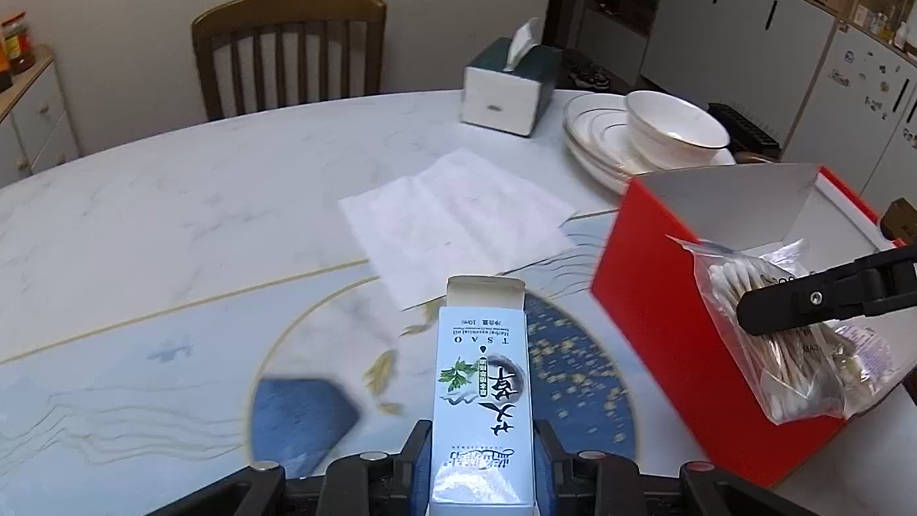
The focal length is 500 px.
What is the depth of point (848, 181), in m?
1.52
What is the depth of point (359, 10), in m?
0.92
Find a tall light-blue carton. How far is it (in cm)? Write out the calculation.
Position in the image: (481, 416)
Opposite edges: (433, 424), (532, 424)
Apparent span = 532 - 433 = 99 px
True span ≈ 3.0 cm
Distance from the camera = focal length * true span / apparent span = 500 * 3.0 / 99 = 15.2 cm
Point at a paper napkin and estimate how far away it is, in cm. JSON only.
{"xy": [454, 217], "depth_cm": 42.2}
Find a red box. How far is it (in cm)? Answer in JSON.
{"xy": [673, 350], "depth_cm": 31.4}
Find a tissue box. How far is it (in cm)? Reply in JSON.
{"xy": [507, 87], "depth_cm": 50.5}
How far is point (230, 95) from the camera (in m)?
1.01
